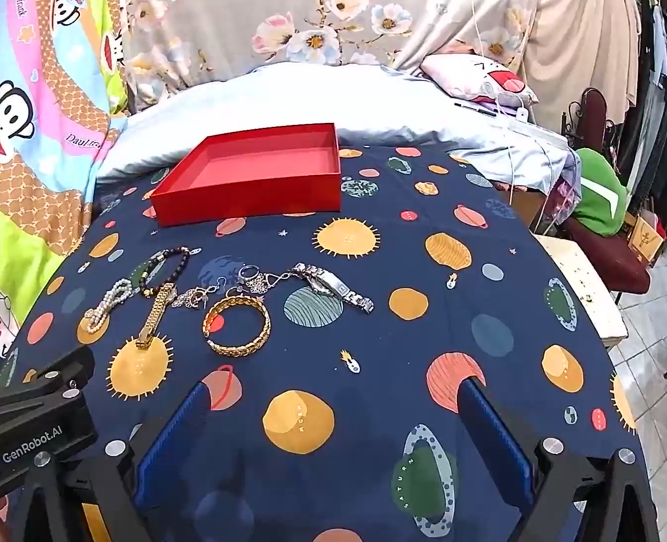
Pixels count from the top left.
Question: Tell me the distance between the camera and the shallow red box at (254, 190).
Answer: Around 33.5 cm.

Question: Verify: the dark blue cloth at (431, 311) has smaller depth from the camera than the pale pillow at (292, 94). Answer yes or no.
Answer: Yes.

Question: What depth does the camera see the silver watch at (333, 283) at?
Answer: Around 26.2 cm.

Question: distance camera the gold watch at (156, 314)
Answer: Around 25.0 cm.

